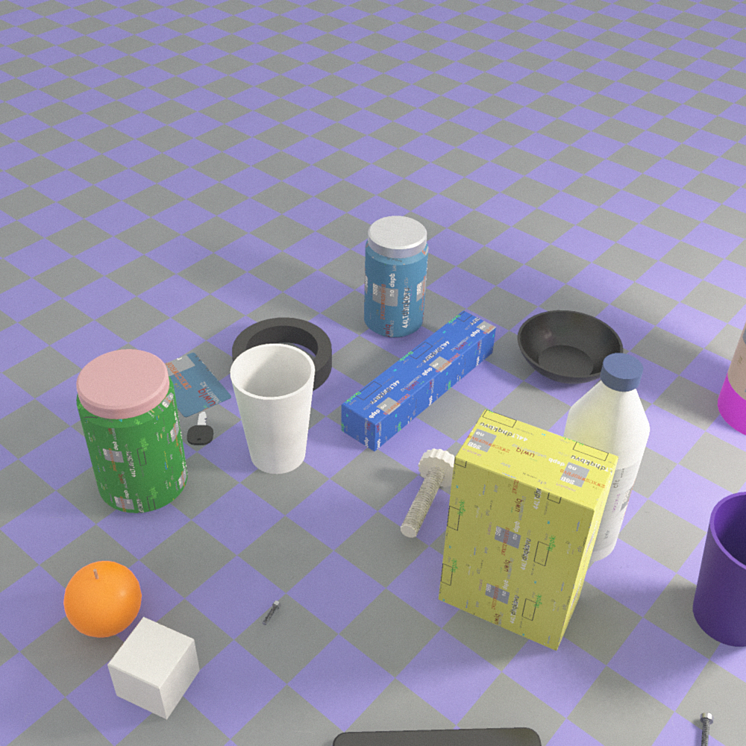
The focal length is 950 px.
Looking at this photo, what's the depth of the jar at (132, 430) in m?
Approximately 0.786 meters.

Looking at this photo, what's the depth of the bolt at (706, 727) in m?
Approximately 0.711 meters.

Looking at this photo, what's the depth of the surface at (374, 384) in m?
Approximately 0.941 meters.

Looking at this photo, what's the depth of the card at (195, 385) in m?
Approximately 0.989 meters.

